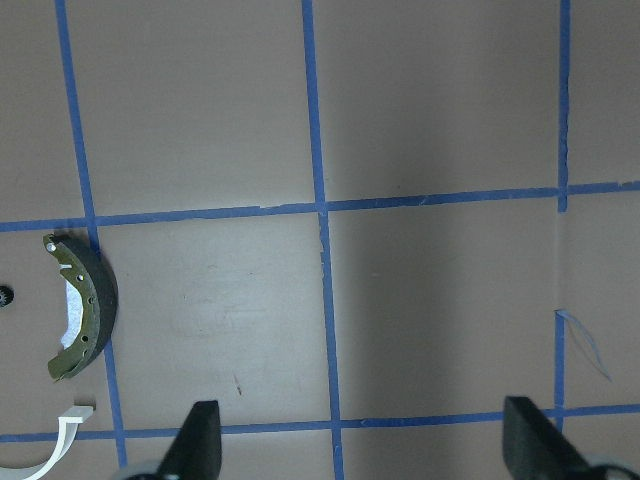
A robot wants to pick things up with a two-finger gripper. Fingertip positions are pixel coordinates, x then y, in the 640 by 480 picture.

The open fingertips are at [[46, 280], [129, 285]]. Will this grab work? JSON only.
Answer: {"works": true}

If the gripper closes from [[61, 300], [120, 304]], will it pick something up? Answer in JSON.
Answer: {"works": true}

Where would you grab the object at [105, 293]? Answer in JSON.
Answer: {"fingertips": [[59, 306], [123, 310]]}

